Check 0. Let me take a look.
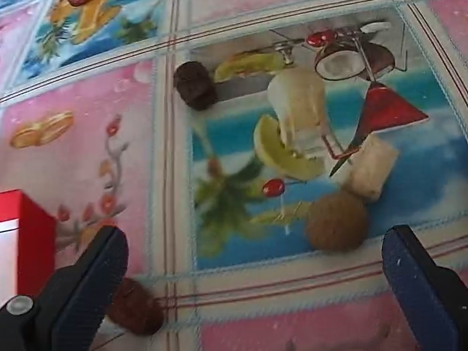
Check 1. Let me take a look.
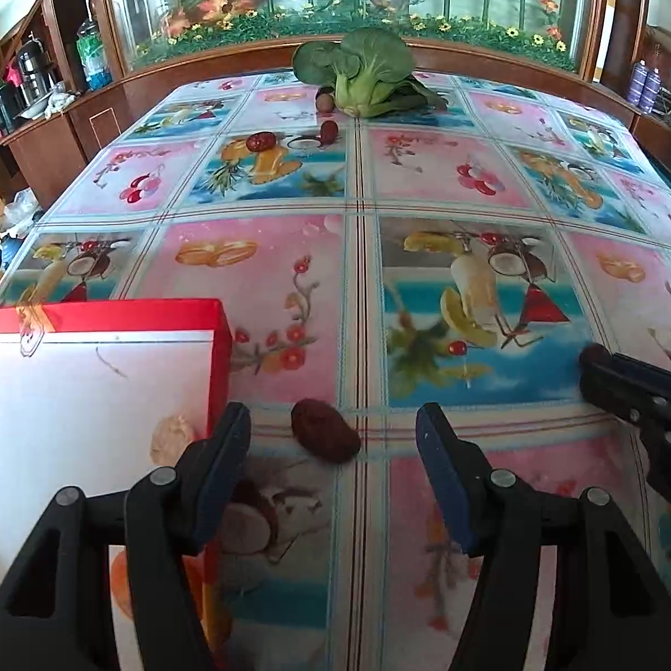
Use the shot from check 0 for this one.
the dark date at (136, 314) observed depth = 11.7 centimetres
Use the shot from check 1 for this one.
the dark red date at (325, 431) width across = 1.9 centimetres
